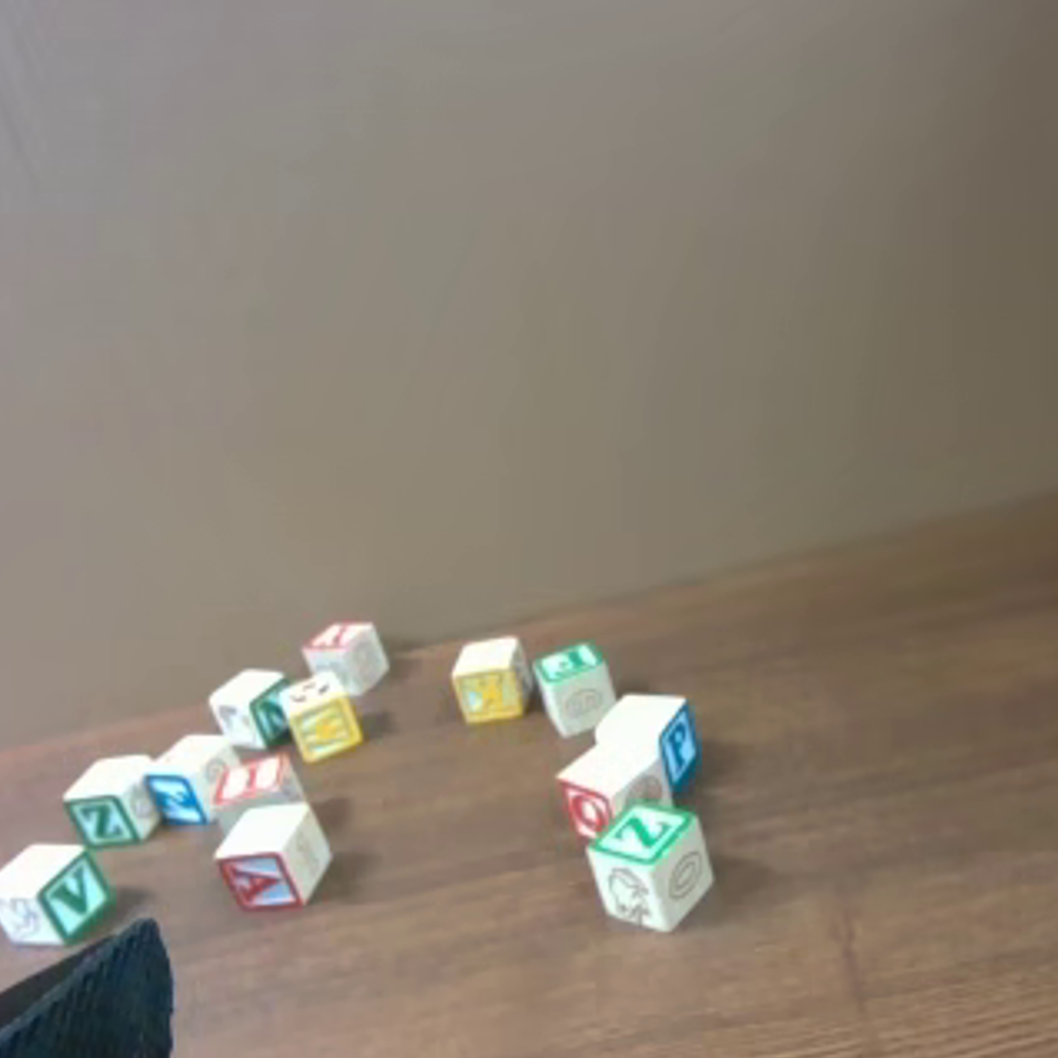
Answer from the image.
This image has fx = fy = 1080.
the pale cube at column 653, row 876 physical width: 4.7 cm
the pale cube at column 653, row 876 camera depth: 37.1 cm
